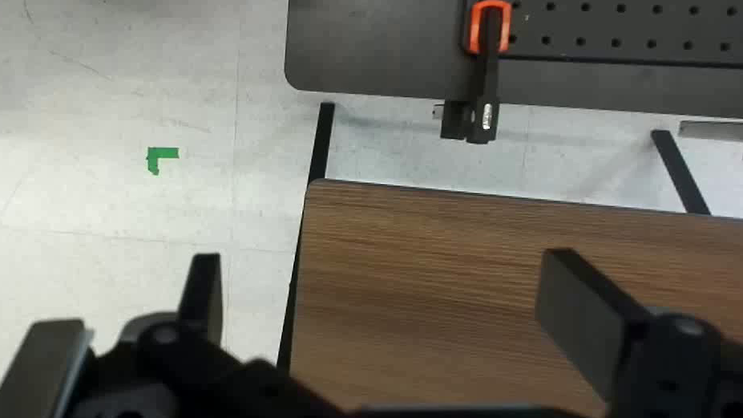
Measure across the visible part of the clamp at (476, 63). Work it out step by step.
True size: about 10.9 cm
Edges: (467, 140), (485, 0)
Size in pixels = sqrt((485 - 467)^2 + (140 - 0)^2) = 141 px
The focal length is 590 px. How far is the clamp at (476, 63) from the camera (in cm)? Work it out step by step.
Depth = focal length * true size / size in pixels = 590 * 10.9 / 141 = 45.6 cm
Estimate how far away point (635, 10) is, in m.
0.455
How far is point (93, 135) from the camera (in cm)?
139.3
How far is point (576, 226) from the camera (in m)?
0.559
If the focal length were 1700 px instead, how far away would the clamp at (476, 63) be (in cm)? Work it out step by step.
Depth = focal length * true size / size in pixels = 1700 * 10.9 / 141 = 131.4 cm
